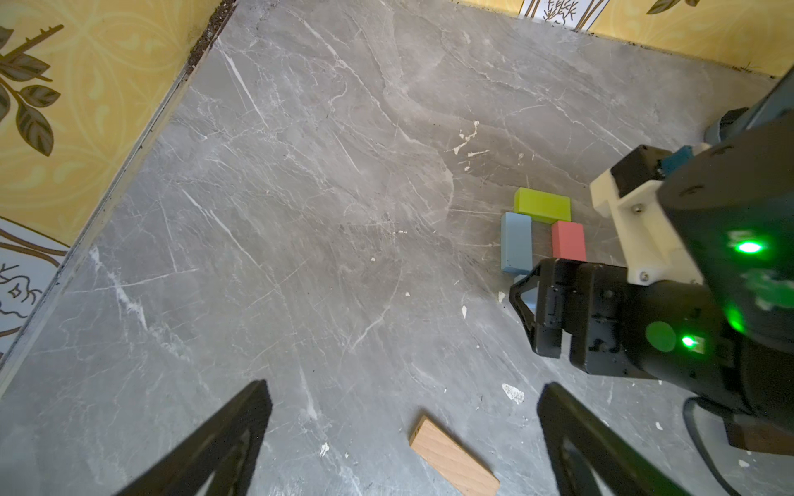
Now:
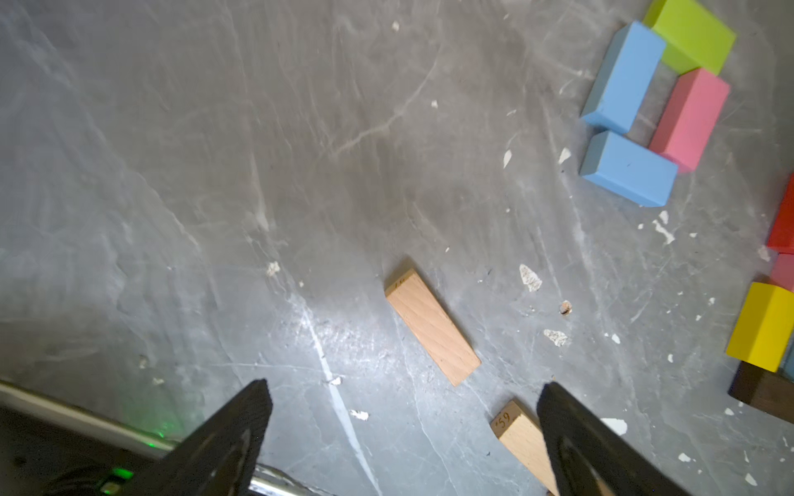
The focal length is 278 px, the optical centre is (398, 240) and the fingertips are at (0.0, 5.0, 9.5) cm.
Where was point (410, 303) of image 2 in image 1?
[429, 445]
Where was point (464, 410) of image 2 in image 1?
out of view
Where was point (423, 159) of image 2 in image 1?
[410, 331]
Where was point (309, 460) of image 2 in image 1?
out of view
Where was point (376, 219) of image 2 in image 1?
[389, 385]
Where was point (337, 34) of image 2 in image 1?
[340, 275]
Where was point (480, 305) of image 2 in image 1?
[484, 429]
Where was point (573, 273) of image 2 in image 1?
[544, 378]
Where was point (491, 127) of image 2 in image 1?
[447, 295]
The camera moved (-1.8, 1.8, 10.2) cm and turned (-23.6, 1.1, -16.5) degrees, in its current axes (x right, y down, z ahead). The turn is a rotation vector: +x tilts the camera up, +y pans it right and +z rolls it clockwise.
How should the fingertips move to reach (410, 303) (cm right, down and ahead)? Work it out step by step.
Same point in image 1: (429, 445)
Lens distortion: small, but non-square pixels can throw off triangulation
Depth ≈ 17.5 cm
Right of the camera ≈ 0.7 cm
Down from the camera ≈ 3.7 cm
From the fingertips = (right, down, depth) - fingertips = (0.7, 3.7, 17.5) - (0.0, 5.0, 9.5) = (0.7, -1.3, 8.0) cm
Is that point where the fingertips would close? no
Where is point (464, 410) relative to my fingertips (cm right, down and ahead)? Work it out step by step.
Same point in image 1: out of view, so can't triangulate
Depth ≈ 20.4 cm
Right of the camera ≈ 4.8 cm
Down from the camera ≈ 11.7 cm
From the fingertips = (right, down, depth) - fingertips = (4.8, 11.7, 20.4) - (0.0, 5.0, 9.5) = (4.8, 6.7, 10.9) cm
Is that point where the fingertips would close? no
